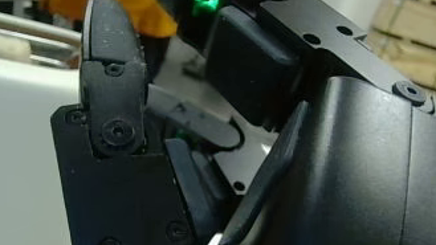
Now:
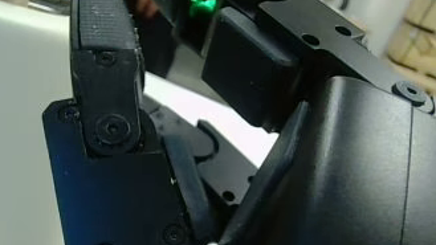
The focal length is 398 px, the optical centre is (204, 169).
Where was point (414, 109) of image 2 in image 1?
on the gripper
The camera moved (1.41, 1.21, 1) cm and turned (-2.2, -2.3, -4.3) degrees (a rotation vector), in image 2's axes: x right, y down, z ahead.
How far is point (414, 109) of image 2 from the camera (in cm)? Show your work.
Same point in image 1: it moves with the camera, so can't triangulate
Depth ~ 7.7 cm
